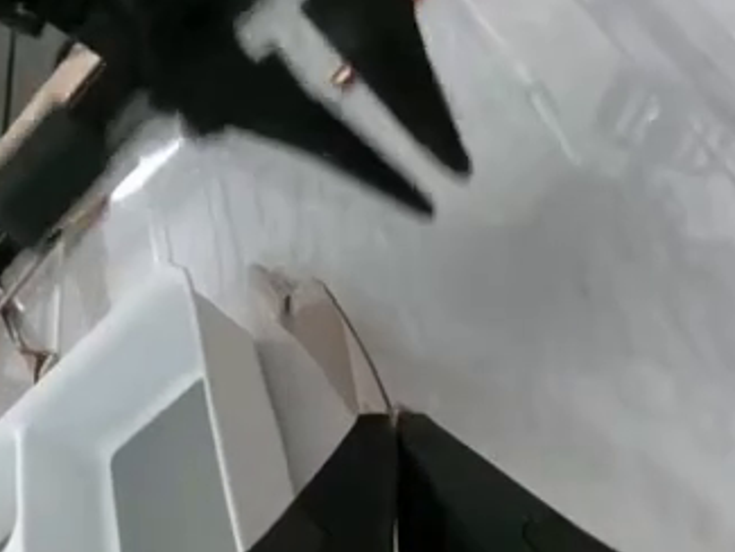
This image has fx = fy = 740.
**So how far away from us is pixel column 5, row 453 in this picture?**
The depth of pixel column 5, row 453 is 12.8 inches.

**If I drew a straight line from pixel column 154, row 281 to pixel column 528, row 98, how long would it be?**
The direct distance between pixel column 154, row 281 and pixel column 528, row 98 works out to 6.2 inches.

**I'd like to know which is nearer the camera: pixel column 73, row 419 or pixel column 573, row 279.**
Of pixel column 573, row 279 and pixel column 73, row 419, the one nearer the lens is pixel column 573, row 279.

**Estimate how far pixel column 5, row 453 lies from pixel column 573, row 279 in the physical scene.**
A straight line from pixel column 573, row 279 to pixel column 5, row 453 would be 10.3 inches long.

